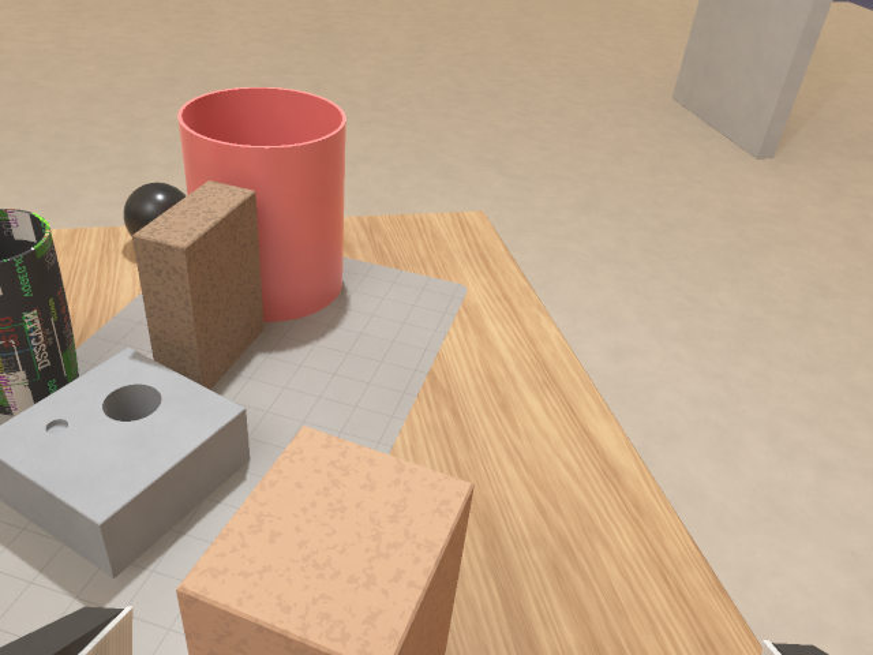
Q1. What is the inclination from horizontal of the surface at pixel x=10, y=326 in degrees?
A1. ~89°.

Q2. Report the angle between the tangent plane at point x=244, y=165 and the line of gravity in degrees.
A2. ~0°.

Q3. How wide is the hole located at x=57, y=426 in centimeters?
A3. ~1 cm.

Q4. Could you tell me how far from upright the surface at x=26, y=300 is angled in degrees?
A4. ~0°.

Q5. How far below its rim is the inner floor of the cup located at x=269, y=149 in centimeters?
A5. ~12 cm.

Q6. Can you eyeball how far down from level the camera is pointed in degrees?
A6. ~36°.

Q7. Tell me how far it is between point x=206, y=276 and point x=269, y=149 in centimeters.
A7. ~8 cm.

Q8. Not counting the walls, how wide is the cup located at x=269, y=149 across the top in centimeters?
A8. ~9 cm.

